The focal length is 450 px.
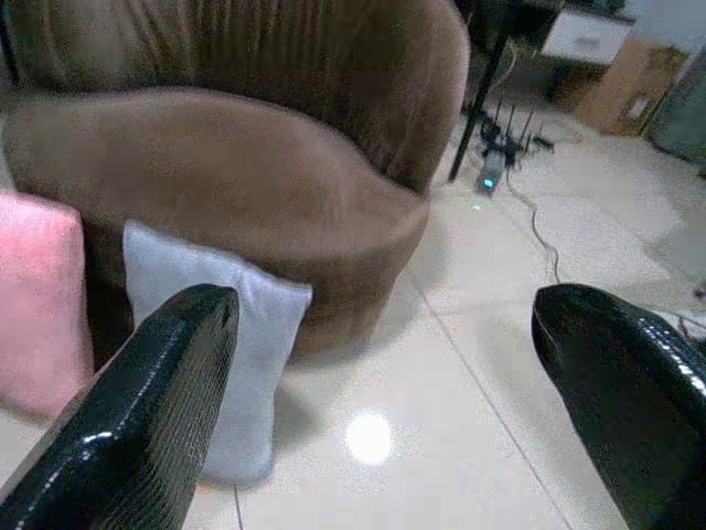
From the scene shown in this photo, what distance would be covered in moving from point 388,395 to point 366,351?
0.409 ft

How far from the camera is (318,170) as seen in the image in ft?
2.773

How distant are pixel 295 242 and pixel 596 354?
0.668 m

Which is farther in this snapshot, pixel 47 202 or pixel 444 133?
pixel 444 133

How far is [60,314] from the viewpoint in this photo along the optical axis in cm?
69.6

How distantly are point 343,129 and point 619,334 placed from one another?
103.2 centimetres

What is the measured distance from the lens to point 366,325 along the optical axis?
1021 mm

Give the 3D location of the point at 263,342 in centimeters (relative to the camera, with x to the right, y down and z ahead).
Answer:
(-11.9, 10.9, 60.9)

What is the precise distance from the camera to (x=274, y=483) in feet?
2.655

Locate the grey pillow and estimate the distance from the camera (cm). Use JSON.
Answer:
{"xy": [258, 370], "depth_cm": 63.7}

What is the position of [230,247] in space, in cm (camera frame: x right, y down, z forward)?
(-18.8, -2.1, 69.8)

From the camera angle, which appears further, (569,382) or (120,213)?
(120,213)

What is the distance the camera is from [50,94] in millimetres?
907

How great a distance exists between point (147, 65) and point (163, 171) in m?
0.403

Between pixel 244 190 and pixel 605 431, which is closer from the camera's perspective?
pixel 605 431

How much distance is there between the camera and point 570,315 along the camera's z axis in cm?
8.6

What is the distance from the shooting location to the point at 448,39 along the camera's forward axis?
868 millimetres

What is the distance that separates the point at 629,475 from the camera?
0.075m
